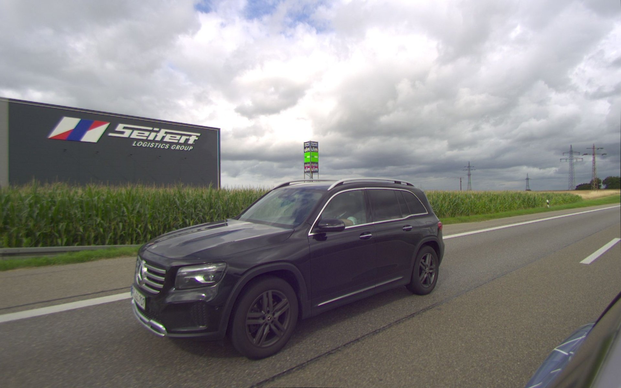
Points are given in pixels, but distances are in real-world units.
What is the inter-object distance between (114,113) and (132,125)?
2977 mm

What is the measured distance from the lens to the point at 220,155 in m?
61.9

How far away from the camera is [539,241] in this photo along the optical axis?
9.77 meters

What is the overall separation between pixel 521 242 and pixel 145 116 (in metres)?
56.4

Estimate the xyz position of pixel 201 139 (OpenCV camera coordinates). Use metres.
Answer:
(-19.50, -9.11, 59.59)

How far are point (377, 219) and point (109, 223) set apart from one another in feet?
31.5

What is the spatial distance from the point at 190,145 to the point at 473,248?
2221 inches

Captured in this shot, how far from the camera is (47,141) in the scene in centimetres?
4472

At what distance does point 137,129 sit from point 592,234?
5681 centimetres

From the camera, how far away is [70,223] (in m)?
9.77

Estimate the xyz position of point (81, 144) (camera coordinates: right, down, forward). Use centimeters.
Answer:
(-3317, -655, 4729)

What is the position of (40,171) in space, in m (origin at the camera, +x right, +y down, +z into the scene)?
(-36.57, -2.51, 44.16)

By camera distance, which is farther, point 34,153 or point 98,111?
point 98,111

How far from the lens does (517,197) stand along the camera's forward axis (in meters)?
37.2

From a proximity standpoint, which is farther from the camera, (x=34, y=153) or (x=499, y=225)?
(x=34, y=153)

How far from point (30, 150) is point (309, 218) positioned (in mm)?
53737

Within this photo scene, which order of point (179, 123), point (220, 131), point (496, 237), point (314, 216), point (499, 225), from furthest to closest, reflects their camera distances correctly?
point (220, 131) → point (179, 123) → point (499, 225) → point (496, 237) → point (314, 216)

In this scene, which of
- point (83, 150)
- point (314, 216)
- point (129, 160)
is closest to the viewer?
point (314, 216)

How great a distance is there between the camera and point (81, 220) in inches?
396

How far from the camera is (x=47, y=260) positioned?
725 cm

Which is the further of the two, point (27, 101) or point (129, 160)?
point (129, 160)

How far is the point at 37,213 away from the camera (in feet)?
31.5

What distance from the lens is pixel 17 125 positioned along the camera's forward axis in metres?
42.7
